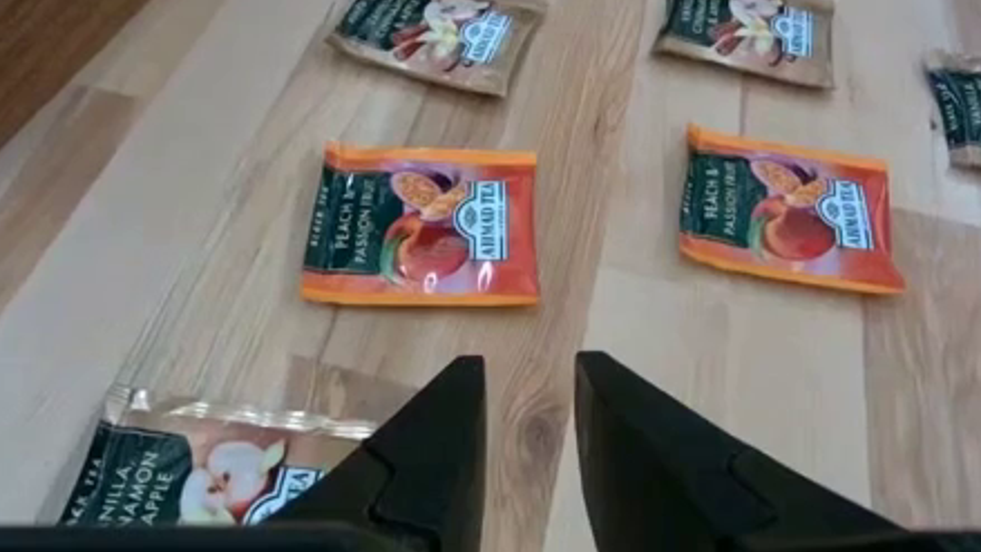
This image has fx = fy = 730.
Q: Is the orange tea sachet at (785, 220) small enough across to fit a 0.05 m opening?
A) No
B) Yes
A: A) No
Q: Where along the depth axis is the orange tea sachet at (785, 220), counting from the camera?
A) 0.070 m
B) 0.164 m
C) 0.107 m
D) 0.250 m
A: D) 0.250 m
